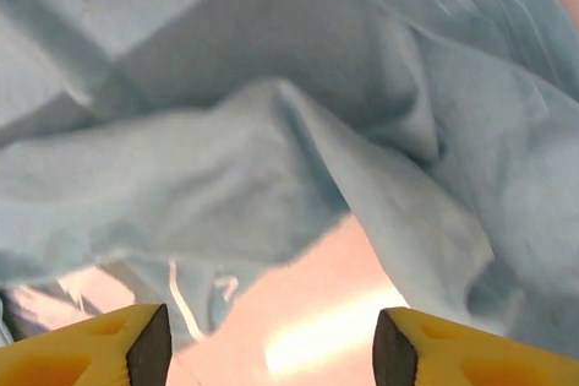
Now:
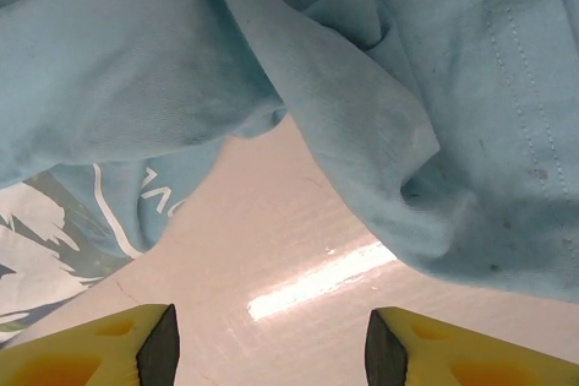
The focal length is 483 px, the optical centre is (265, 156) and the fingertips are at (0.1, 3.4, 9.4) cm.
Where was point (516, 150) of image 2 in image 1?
[560, 252]
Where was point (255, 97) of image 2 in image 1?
[331, 213]
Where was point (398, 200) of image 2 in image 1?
[462, 310]
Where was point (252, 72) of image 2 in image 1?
[331, 196]
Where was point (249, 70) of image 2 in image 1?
[328, 195]
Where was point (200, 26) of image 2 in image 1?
[291, 163]
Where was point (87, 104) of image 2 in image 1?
[173, 212]
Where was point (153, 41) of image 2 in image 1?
[245, 170]
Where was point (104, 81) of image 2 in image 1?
[193, 195]
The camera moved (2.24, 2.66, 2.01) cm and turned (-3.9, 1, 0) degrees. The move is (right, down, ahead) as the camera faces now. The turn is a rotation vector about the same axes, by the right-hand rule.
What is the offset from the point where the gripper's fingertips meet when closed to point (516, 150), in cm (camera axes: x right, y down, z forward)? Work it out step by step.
Same point in image 1: (560, 252)
Lens distortion: small
Without the rotation = (560, 252) rotated by (3.9, -1, 0) degrees = (545, 217)
Shift in y = 217 − 150 = 67 px
Pixels from centre = 217 − 156 = 61 px
Depth = (focal length × move down − pixels from centre × move ahead) / shift = (483 × 2.66 − 61 × 2.01) / 67 = (1284.78 − 122.61) / 67 = 1162.17 / 67 = 17.3 cm
Right of the camera = (x − centre x) × depth / focal length = (516 − 265) × 17.3 / 483 = 9.0 cm
Down from the camera = (y − centre y) × depth / focal length = (150 − 156) × 17.3 / 483 = -0.2 cm
Offset = (right, down, depth) − fingertips = (9.0, -0.2, 17.3) − (0.1, 3.4, 9.4) = (8.9, -3.6, 7.9) cm
If I closed now, would that point be between the fingertips? no
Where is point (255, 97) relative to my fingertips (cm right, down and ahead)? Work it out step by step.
Same point in image 1: (331, 213)
Lens distortion: small
Without the rotation = (331, 213) rotated by (3.9, -1, 0) degrees = (322, 180)
Shift in y = 180 − 97 = 83 px
Pixels from centre = 180 − 156 = 24 px
Depth = (focal length × move down − pixels from centre × move ahead) / shift = (483 × 2.66 − 24 × 2.01) / 83 = (1284.78 − 48.24) / 83 = 1236.54 / 83 = 14.9 cm
Right of the camera = (x − centre x) × depth / focal length = (255 − 265) × 14.9 / 483 = -0.3 cm
Down from the camera = (y − centre y) × depth / focal length = (97 − 156) × 14.9 / 483 = -1.8 cm
Offset = (right, down, depth) − fingertips = (-0.3, -1.8, 14.9) − (0.1, 3.4, 9.4) = (-0.4, -5.2, 5.5) cm
If I closed now, would that point be between the fingertips? no
